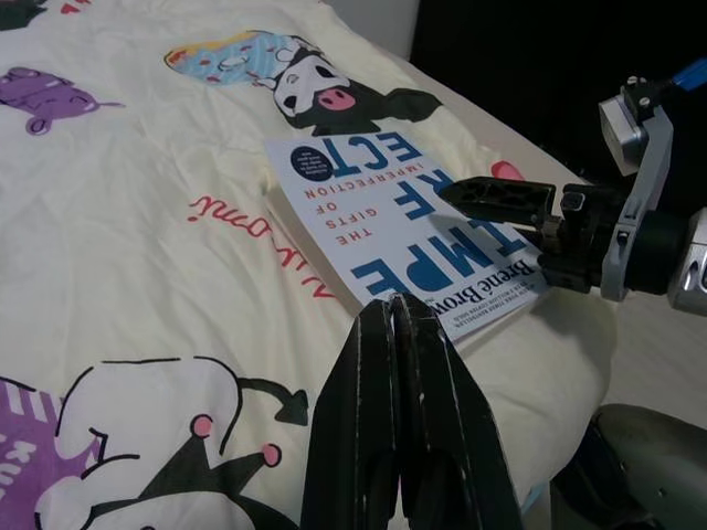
Q: Report the depth value at the surface at <275, 395>. Report lengths in centimeters.
A: 24.8 cm
Q: The surface at <208, 71> is how far from the surface at <652, 465>? Report lengths in centimeters.
A: 54.1 cm
Q: Which is the closer of the two, the surface at <50, 387> or the surface at <348, 357>?
A: The surface at <348, 357>
Q: How far does the surface at <208, 71> lie from the point of view of this shot? Report lengths in centimeters.
A: 47.9 cm
Q: What's the z-distance of the surface at <452, 165> from the camera? Report lengths in centimeters.
A: 42.6 cm
Q: How far from the surface at <452, 165> is the surface at <254, 220>? Report lengths in centimeters.
A: 19.7 cm
Q: please estimate depth for the surface at <254, 220>
Report lengths in centimeters.
A: 33.9 cm
Q: Is the camera more than 20 cm away from the surface at <652, 465>? True or false?
A: True
